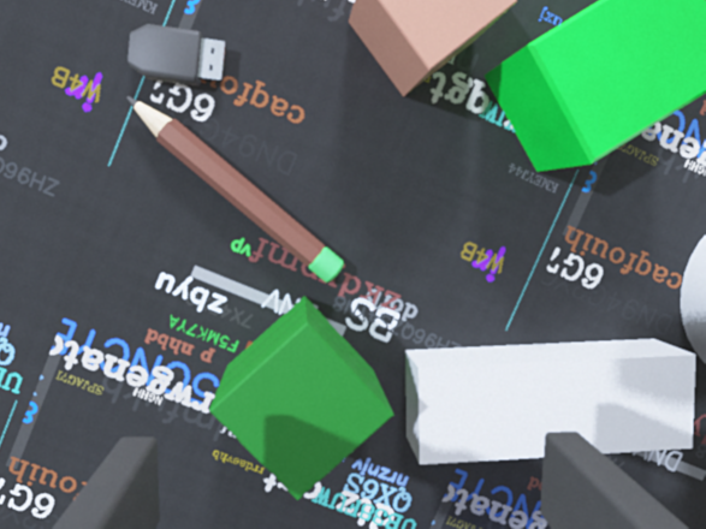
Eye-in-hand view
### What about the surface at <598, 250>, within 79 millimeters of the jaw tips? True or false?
False.

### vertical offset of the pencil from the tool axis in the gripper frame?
68 millimeters up relative to the gripper axis.

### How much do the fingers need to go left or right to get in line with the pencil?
36 millimeters left or so.

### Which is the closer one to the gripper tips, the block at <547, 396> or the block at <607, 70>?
Should be the block at <547, 396>.

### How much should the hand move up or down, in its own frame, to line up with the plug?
Roughly 118 millimeters up.

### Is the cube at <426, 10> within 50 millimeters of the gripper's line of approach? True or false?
False.

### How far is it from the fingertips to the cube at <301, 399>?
About 40 millimeters.

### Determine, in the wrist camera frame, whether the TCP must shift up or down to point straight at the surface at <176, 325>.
Up in the wrist-cam view.

